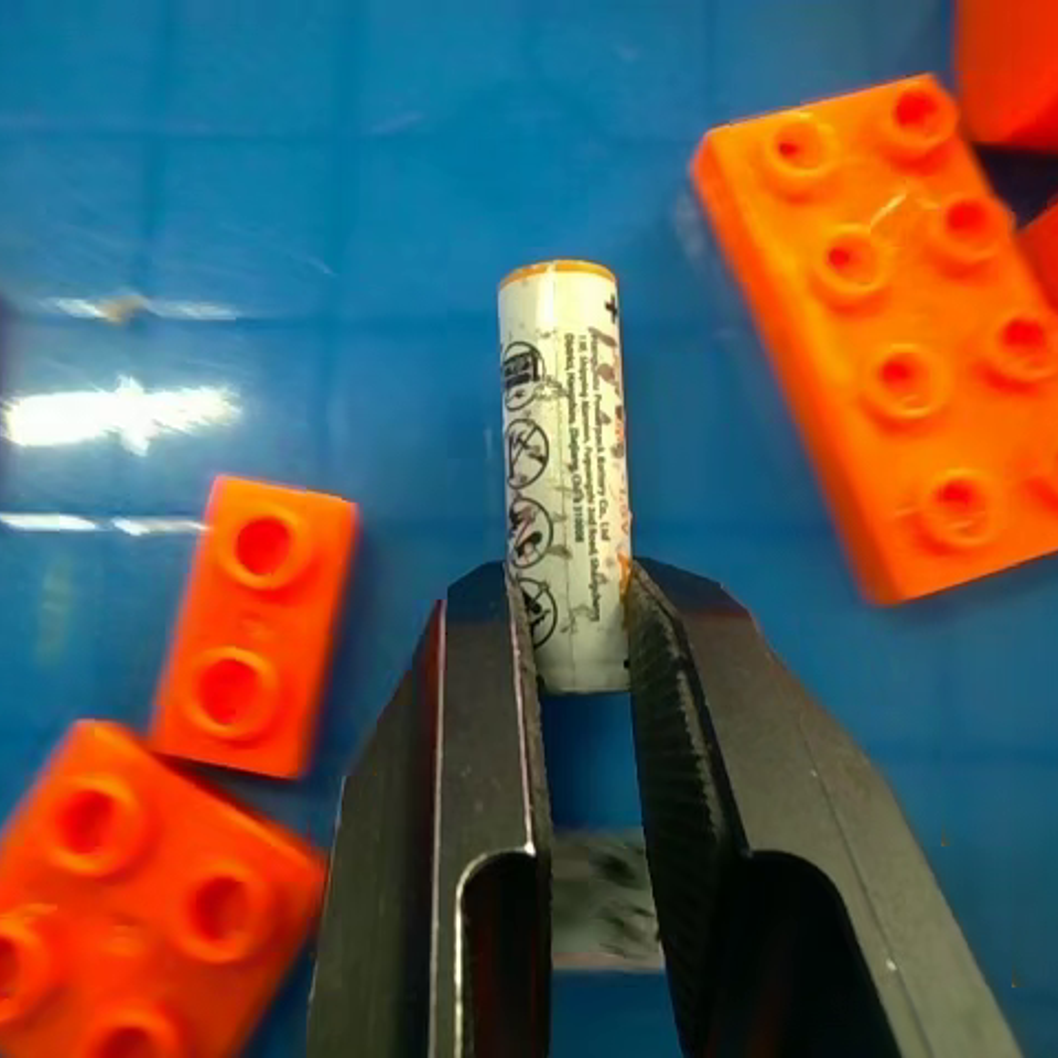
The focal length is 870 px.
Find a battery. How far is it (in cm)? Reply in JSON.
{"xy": [565, 474], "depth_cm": 9.4}
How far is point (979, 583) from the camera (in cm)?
10.4
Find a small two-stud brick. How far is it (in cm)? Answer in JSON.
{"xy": [243, 627], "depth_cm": 9.4}
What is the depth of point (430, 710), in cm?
7.2
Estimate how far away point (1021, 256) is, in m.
0.108
